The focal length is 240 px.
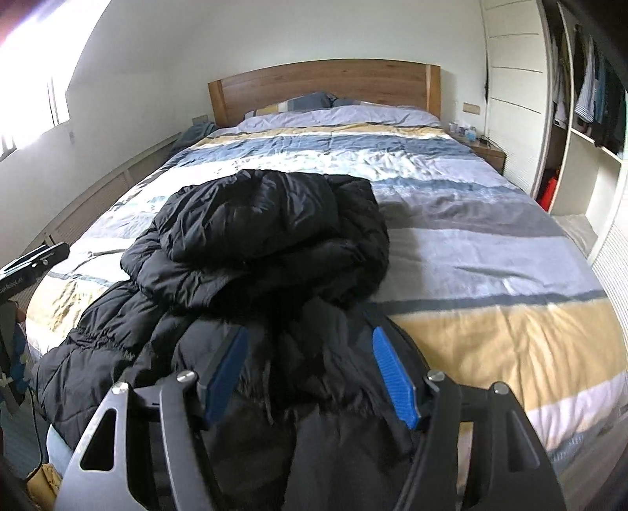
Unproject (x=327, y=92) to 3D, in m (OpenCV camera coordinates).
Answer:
(0.132, -1.311, 1.489)

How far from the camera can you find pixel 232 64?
1382 millimetres

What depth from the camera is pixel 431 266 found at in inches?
14.52

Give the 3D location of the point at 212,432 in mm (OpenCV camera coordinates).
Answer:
(-83, 142, 157)

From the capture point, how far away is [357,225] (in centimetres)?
36.2

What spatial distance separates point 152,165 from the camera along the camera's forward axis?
158.7cm

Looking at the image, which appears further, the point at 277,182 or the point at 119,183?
the point at 119,183

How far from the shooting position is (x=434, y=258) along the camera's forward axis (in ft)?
1.249

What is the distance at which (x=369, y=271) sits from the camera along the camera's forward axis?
324mm

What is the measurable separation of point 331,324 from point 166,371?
201mm

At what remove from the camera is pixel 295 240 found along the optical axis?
31.1 cm

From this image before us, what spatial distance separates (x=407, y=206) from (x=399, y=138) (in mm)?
736

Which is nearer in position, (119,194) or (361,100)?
(119,194)

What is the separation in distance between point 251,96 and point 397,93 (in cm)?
114.2

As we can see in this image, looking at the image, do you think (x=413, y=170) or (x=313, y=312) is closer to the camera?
(x=313, y=312)

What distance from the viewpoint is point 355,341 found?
0.240 m

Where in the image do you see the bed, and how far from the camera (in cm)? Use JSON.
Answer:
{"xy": [490, 255], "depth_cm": 36.9}

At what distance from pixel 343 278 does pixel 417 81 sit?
6.201ft
